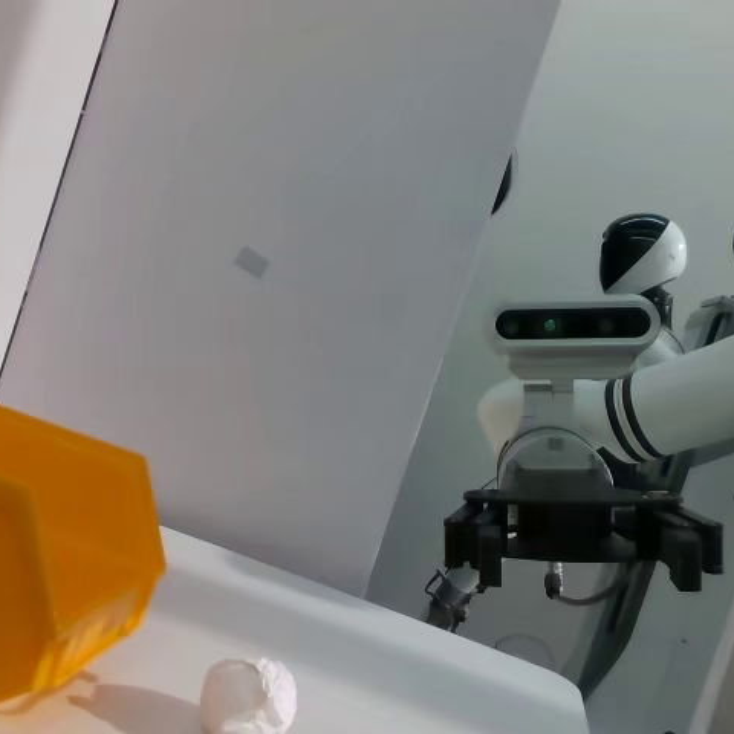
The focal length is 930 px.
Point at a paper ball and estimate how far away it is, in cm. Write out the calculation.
Position in the image: (248, 698)
Edges: (201, 695), (295, 695)
Size in the image = 295 - 201 = 94 px
Physical size: about 5.2 cm
Distance from the camera = focal length * physical size / size in the image = 930 * 5.2 / 94 = 51.4 cm
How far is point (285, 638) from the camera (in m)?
0.687
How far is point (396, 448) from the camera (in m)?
0.894
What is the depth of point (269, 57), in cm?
87.3
